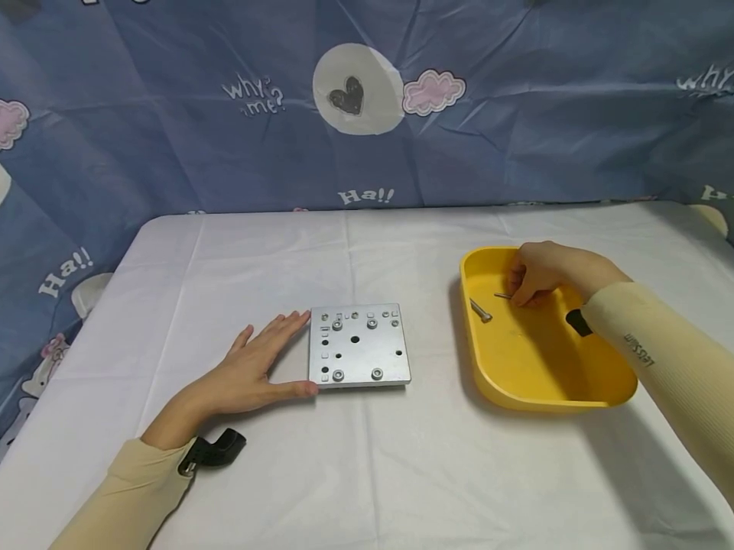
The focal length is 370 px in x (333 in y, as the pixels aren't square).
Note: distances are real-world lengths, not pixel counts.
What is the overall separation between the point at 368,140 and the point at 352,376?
1.212 feet

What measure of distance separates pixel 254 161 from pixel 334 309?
12.30 inches

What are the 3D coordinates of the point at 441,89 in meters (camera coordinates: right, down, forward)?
(0.098, -0.270, 0.488)

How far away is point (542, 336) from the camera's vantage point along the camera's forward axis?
50.0cm

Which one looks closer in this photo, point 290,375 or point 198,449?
point 198,449

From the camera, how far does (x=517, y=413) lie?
44.2cm

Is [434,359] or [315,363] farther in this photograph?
[434,359]

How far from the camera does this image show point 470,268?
55.8cm

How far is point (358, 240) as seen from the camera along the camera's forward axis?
0.640 meters

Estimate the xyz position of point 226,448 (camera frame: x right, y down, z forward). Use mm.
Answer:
(-148, 204, 377)

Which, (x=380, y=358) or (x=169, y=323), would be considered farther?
(x=169, y=323)

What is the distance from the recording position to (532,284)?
0.480 m

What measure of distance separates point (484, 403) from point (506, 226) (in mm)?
359

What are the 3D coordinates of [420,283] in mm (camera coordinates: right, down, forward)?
(82, 15, 571)

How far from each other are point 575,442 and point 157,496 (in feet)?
1.431

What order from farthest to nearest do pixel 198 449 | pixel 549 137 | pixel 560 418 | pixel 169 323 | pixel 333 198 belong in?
pixel 333 198
pixel 549 137
pixel 169 323
pixel 560 418
pixel 198 449

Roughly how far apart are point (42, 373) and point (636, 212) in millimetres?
983

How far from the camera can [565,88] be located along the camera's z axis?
51.3cm

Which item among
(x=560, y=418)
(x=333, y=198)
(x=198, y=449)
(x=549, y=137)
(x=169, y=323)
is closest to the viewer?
(x=198, y=449)

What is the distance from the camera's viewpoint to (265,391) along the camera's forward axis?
402 mm

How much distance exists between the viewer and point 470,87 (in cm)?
50.0

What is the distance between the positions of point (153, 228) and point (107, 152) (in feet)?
0.512

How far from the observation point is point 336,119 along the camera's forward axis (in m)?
0.505
